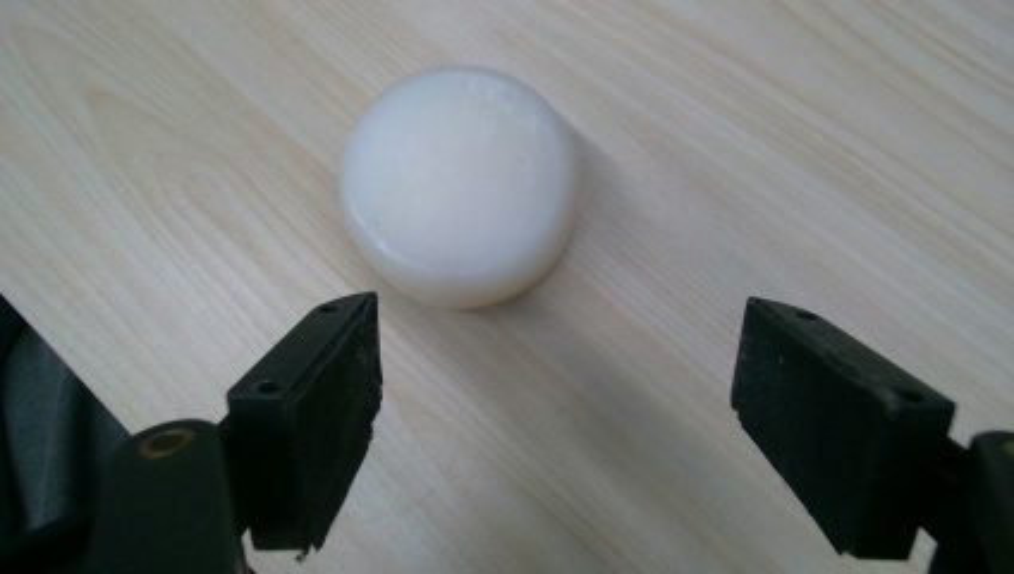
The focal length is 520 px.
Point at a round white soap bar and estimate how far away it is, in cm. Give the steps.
Position in the image: (460, 194)
Endpoints: (457, 68), (457, 307)
Size in pixels = 307 - 68 = 239 px
Physical size: about 6.4 cm
Distance from the camera = focal length * physical size / size in pixels = 520 * 6.4 / 239 = 13.9 cm
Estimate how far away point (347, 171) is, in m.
0.136
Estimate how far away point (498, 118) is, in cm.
13.7
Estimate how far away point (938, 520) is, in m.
0.063
